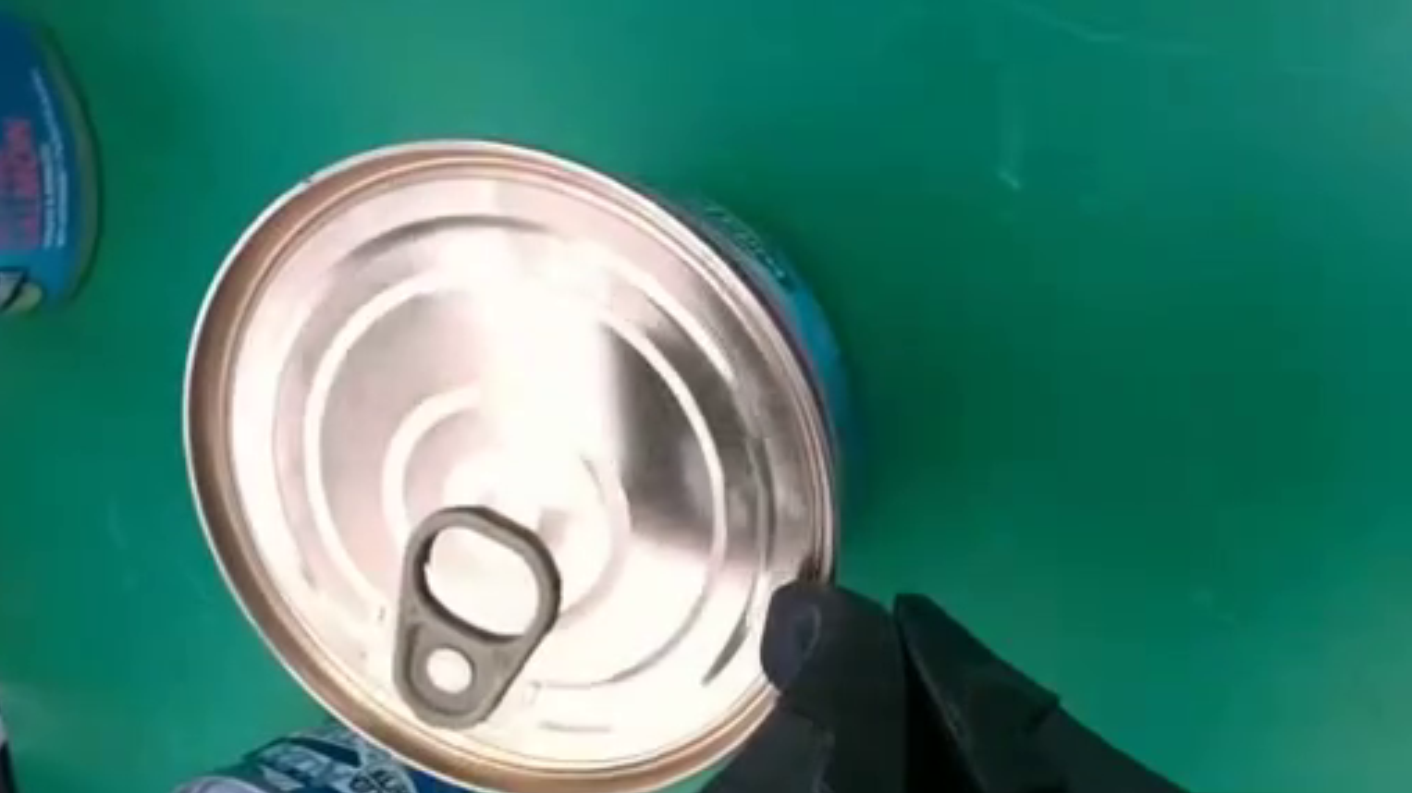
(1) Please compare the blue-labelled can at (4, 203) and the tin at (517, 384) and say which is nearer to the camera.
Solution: The tin is the nearer one.
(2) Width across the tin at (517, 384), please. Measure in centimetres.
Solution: Close to 9.6 centimetres.
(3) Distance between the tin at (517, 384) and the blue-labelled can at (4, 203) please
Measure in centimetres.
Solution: Roughly 19.2 centimetres.
